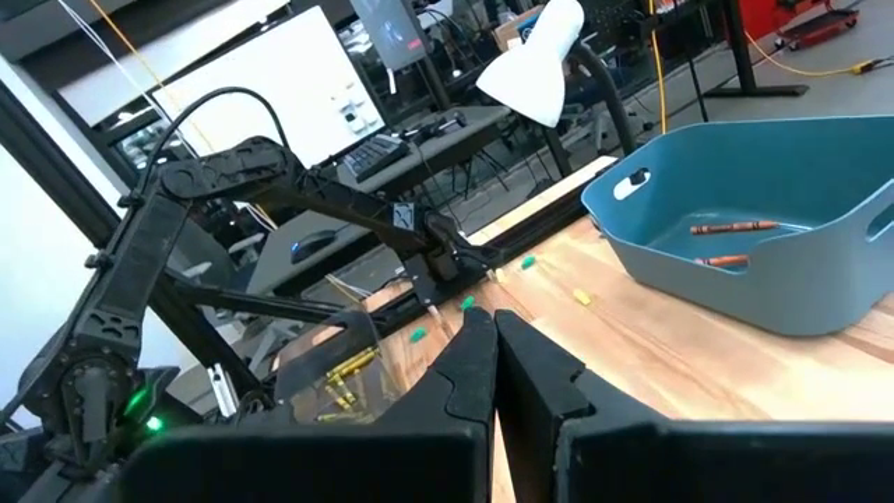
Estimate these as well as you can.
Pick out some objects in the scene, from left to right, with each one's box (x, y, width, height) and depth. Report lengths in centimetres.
- computer monitor: [152, 7, 234, 161]; 314.7 cm
- clear plastic container: [281, 303, 120, 120]; 62.0 cm
- black keyboard: [342, 134, 67, 48]; 123.3 cm
- white lamp: [476, 0, 108, 127]; 60.5 cm
- blue plastic basket: [582, 117, 312, 218]; 49.9 cm

